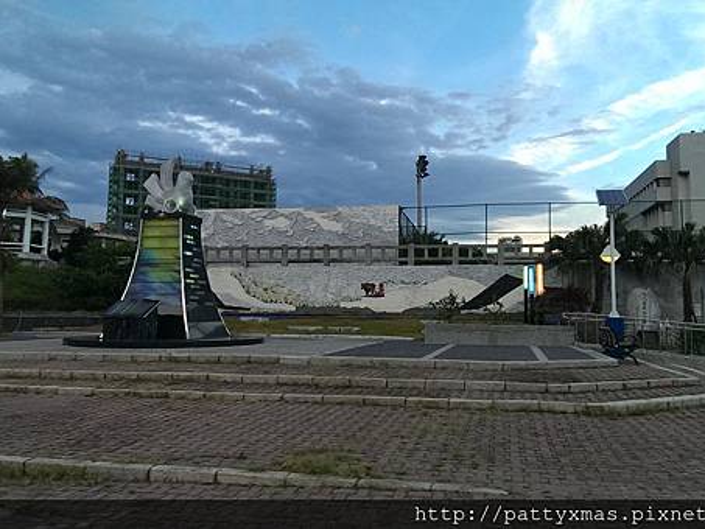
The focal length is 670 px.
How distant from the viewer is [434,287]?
36719 mm

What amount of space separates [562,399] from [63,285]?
33.1 meters

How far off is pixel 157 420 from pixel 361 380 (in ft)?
12.0

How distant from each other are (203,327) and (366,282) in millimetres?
18556

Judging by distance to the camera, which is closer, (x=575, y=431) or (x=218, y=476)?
(x=218, y=476)

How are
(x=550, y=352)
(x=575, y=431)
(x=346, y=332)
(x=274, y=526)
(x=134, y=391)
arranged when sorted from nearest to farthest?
(x=274, y=526) → (x=575, y=431) → (x=134, y=391) → (x=550, y=352) → (x=346, y=332)

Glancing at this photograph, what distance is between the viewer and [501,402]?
9677 mm

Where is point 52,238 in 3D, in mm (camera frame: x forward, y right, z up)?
(70071, -30820, 2635)

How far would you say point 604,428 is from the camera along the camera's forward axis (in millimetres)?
8445

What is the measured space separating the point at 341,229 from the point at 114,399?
30.3 metres

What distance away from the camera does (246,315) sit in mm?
37648

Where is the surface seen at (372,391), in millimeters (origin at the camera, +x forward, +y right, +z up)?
(10902, 332, -2068)

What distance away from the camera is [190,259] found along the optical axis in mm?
20704

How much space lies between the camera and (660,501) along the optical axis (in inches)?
204

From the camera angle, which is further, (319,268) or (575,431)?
(319,268)

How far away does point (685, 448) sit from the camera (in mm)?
7250

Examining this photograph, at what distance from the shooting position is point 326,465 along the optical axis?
616cm

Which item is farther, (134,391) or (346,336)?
(346,336)

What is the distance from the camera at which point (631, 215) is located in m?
51.5

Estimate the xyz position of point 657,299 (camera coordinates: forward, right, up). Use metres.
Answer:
(34.99, 16.24, -1.87)

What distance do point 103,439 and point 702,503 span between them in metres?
6.07

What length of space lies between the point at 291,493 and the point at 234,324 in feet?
84.1

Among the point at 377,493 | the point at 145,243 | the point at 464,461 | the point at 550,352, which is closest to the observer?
the point at 377,493
